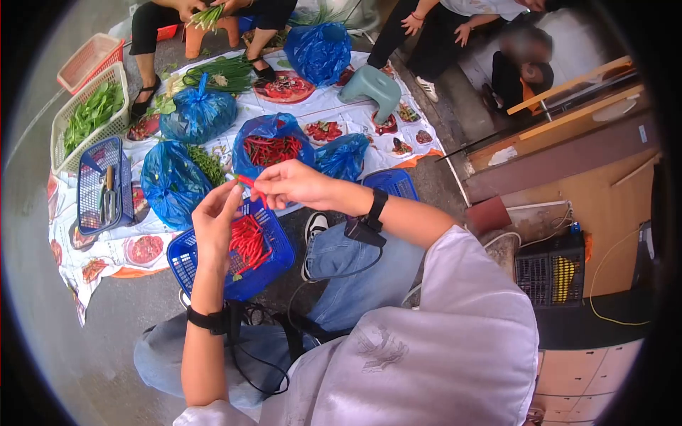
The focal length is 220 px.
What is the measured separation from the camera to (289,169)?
0.36 meters

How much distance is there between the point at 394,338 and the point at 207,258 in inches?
11.19

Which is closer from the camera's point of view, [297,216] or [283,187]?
[283,187]

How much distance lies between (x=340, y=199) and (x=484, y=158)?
4.727 feet

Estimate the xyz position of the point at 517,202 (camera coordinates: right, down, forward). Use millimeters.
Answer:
(1297, -79, 1141)

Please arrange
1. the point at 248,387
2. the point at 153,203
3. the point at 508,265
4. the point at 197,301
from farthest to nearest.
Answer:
the point at 508,265 → the point at 153,203 → the point at 248,387 → the point at 197,301

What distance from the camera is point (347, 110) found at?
108.9 centimetres

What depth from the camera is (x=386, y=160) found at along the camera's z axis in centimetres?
111.4

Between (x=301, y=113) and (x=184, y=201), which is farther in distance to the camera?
(x=301, y=113)

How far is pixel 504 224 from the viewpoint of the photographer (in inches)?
50.39

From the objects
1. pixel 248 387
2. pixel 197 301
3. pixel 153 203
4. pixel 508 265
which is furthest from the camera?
pixel 508 265

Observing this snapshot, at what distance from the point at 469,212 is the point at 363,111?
1.04 metres

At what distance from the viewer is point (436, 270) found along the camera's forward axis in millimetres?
303

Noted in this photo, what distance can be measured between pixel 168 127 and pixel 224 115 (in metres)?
0.23

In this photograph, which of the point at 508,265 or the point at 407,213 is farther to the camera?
the point at 508,265

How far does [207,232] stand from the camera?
29.1 centimetres

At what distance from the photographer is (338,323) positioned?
1.509 ft

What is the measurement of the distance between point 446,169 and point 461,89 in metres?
0.68

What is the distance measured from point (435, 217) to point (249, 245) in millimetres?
558

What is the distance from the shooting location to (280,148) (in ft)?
2.58

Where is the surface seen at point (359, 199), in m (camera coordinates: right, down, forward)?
(0.041, -0.023, 0.354)

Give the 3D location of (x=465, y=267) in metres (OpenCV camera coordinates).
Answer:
(0.178, 0.074, 0.253)

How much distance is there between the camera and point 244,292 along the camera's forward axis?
545mm
